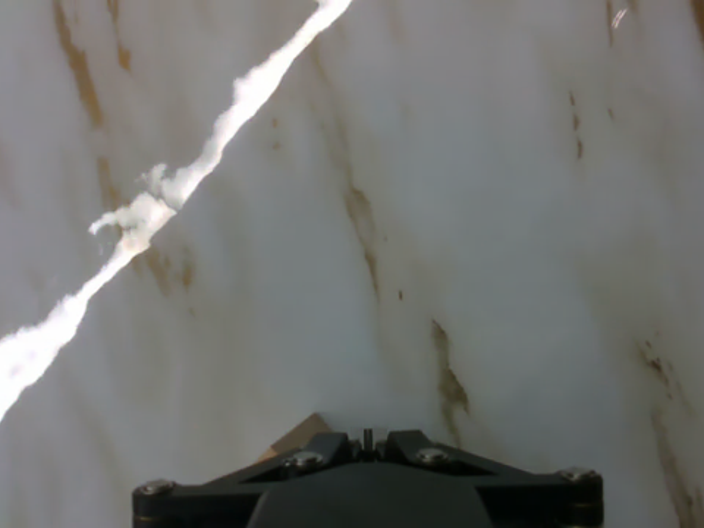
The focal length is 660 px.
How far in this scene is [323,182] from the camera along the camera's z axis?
0.292m

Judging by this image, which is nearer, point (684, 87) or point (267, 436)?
point (684, 87)

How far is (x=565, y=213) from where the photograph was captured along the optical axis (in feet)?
0.882

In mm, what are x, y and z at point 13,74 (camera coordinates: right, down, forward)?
(-164, -92, 330)

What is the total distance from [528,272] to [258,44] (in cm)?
15.7

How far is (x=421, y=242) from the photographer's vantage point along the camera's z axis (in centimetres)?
28.2

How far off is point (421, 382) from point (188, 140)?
15.2cm

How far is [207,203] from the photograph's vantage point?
0.999 ft

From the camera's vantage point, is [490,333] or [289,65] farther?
[289,65]

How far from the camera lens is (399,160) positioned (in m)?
0.285

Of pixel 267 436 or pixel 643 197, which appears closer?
pixel 643 197

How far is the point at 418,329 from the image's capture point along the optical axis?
0.281 metres

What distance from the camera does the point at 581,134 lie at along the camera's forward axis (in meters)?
0.268

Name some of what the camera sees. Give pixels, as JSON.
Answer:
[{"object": "cube", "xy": [291, 437]}]

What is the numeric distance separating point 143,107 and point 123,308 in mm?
94

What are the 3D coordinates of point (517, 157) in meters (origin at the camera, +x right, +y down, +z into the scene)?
(0.069, -0.044, 0.274)

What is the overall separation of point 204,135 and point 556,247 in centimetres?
16.4

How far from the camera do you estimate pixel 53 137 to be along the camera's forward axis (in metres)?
0.323
